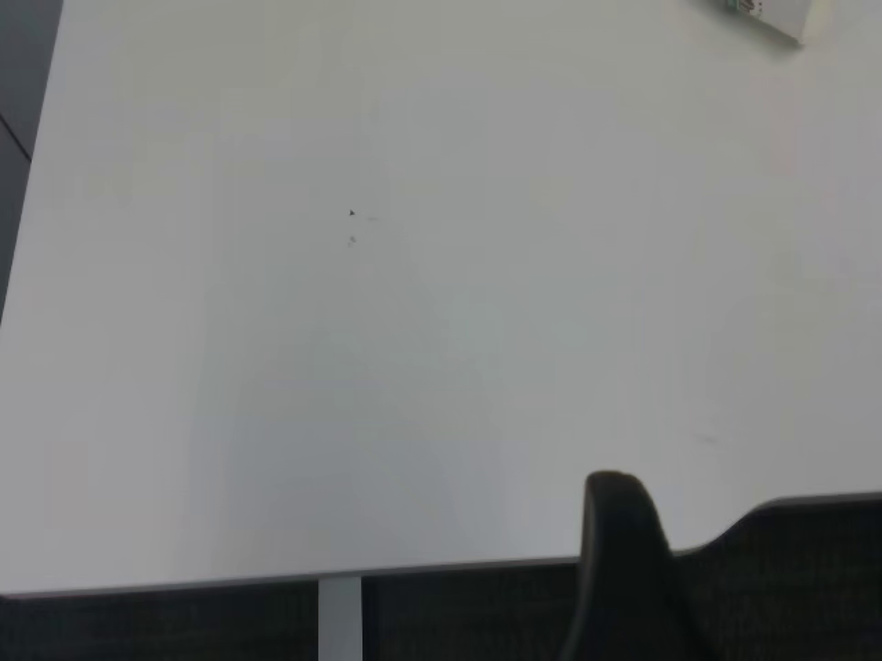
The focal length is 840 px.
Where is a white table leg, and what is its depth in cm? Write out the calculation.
Position in the image: (339, 620)
Endpoints: (319, 618), (361, 618)
Size in pixels = 361 − 319 = 42 px
Real size ≈ 6.5 cm
Distance = focal length × real size / size in pixels = 840 × 6.5 / 42 = 130.0 cm
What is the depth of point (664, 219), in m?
0.57
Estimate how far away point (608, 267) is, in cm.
55.2
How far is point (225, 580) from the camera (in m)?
0.47
